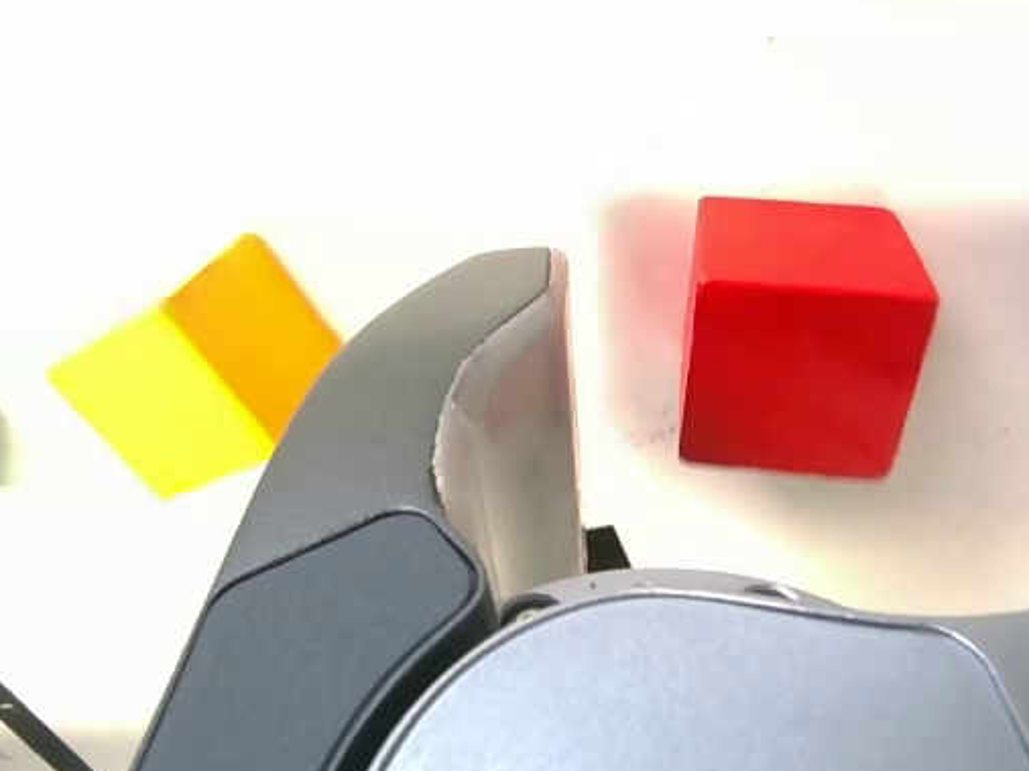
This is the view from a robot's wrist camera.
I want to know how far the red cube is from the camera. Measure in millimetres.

138 mm

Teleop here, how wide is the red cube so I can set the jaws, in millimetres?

41 mm

